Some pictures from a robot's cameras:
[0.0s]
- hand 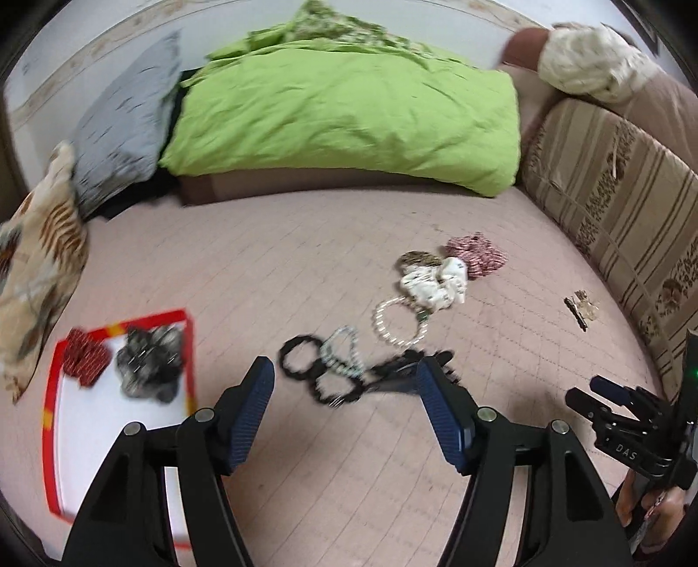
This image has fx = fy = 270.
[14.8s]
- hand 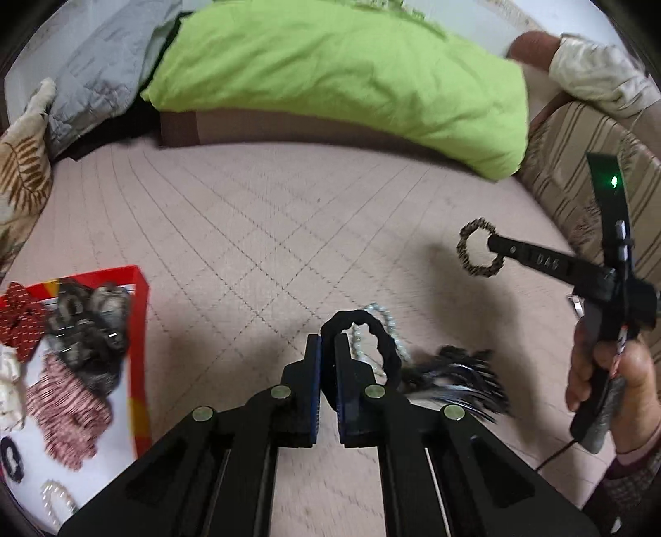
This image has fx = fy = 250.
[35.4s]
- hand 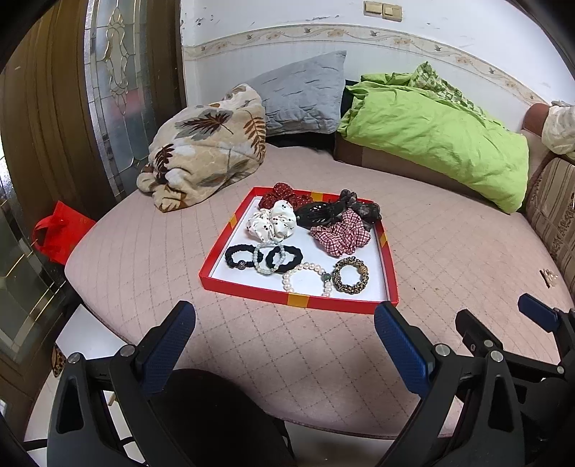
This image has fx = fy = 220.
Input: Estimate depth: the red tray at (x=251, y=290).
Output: Somewhere near 10.7 inches.
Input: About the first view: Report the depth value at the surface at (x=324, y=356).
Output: It's about 11.0 inches away.
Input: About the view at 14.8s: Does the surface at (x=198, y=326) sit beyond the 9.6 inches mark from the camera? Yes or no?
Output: No
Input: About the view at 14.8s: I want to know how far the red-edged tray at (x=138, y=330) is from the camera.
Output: Somewhere near 5.9 inches.
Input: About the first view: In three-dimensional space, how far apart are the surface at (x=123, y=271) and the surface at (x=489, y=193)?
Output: Looks like 29.6 inches.
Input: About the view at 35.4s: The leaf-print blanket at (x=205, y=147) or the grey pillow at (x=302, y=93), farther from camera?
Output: I think the grey pillow.
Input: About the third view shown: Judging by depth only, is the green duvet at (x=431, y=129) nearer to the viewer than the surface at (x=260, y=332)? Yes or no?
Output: No
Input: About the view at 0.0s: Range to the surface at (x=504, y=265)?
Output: Roughly 15.0 inches.
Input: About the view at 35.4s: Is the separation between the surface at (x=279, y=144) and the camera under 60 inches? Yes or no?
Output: Yes
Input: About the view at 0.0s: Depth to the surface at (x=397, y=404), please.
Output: 9.9 inches or so.
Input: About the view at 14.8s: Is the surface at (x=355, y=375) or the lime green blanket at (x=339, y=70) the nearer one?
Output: the surface at (x=355, y=375)
